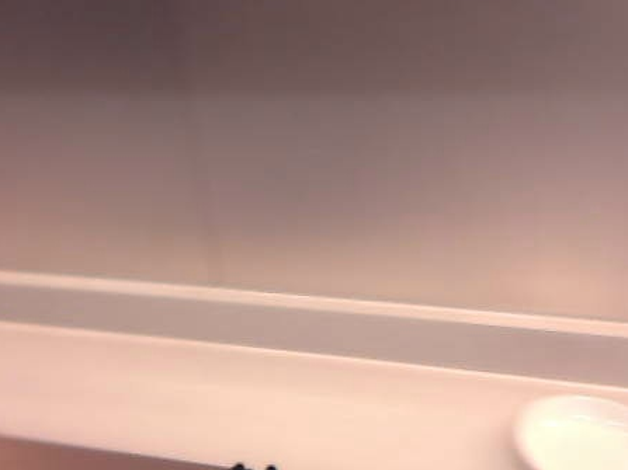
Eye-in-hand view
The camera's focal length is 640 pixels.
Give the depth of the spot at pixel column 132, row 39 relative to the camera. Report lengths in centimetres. 49.6 centimeters
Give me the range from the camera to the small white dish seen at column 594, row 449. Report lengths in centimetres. 44.9 centimeters
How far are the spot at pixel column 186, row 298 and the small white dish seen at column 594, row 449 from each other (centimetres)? 35.4 centimeters
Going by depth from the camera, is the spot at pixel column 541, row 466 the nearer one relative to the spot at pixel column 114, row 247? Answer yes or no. yes
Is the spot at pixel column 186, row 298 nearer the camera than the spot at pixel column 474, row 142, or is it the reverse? the spot at pixel column 474, row 142
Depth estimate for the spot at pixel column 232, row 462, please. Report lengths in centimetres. 46.2 centimeters
